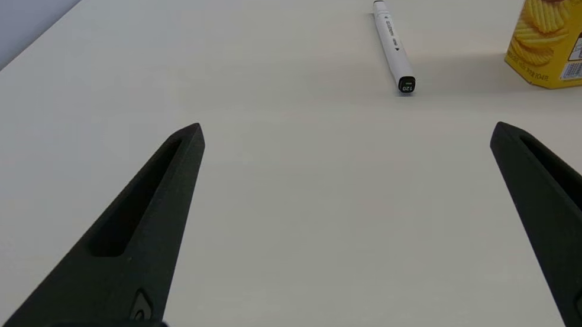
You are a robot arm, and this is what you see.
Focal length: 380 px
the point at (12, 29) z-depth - 15.1 in
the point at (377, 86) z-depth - 12.0 in
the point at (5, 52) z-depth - 14.9 in
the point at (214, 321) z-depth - 7.1 in
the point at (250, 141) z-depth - 10.5 in
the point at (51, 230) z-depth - 8.8 in
